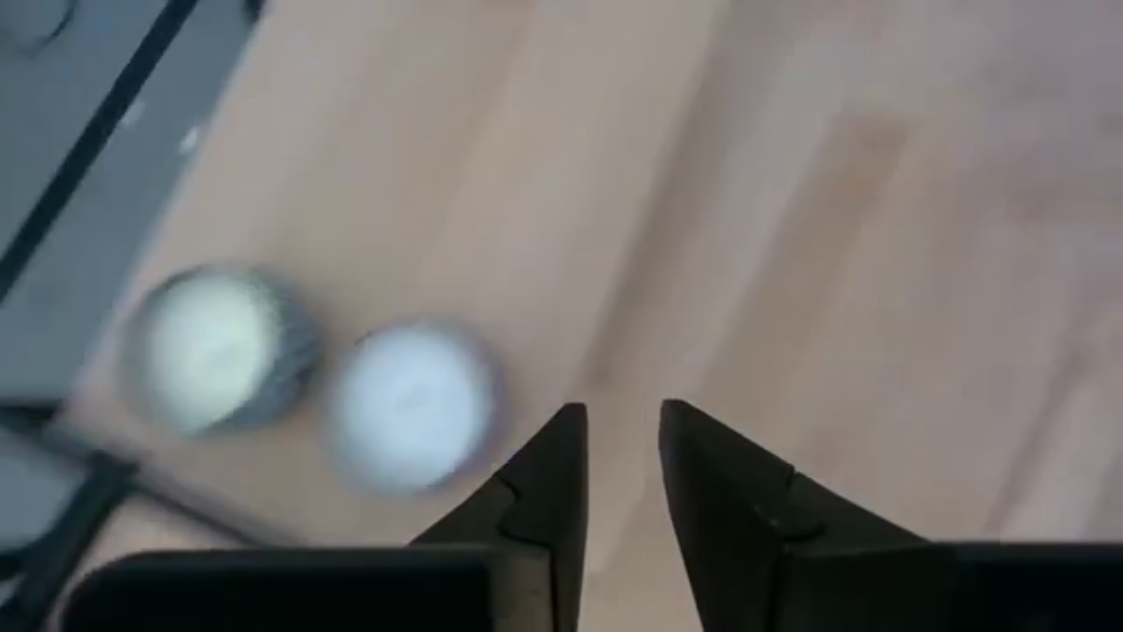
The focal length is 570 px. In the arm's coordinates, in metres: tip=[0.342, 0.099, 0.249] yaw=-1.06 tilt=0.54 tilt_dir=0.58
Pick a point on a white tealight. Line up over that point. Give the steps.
White tealight: pixel (414, 402)
Where the gripper would land: (603, 429)
Gap right in the picture ≈ -0.065 m
Gap up in the picture ≈ 0.008 m
Picture right, in the arm's axes = (cos(yaw), sin(yaw)) = (cos(-1.06), sin(-1.06)) = (0.489, -0.872)
Picture up, in the arm's axes = (-sin(yaw), cos(yaw)) = (0.872, 0.489)
Move = gap right × picture right + gap up × picture up = -0.065 × (0.489, -0.872) + 0.008 × (0.872, 0.489) = (-0.025, 0.061) m
Target = tip + move = (0.342, 0.099) + (-0.025, 0.061) = (0.317, 0.160) m
Distance to move = √((-0.025)² + 0.061²) = 0.066 m
Lined up to begin with (within 0.02 m)? 0.066 ≥ 0.02, so no
